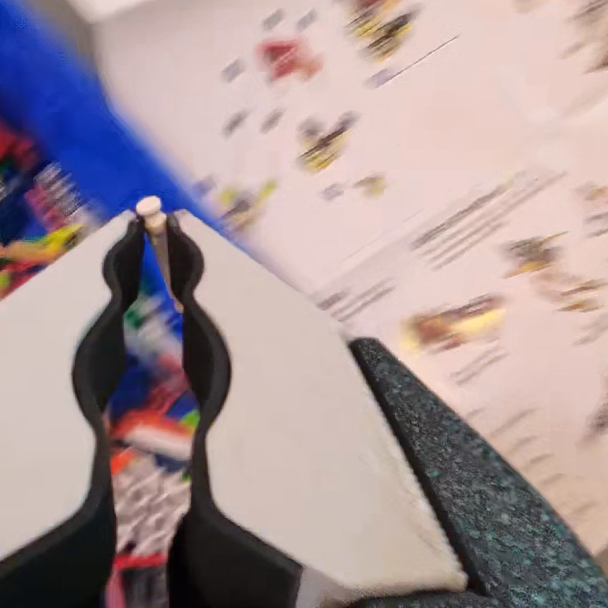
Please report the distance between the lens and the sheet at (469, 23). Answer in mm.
Maybe 337 mm.
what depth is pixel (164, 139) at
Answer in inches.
About 10.5 in.
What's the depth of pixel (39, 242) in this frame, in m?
0.259 m or so.
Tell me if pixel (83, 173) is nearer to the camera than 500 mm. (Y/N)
Y
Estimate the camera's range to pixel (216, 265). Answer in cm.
About 11.3 cm from the camera.
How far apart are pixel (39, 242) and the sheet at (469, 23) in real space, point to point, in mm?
I'd say 236 mm.
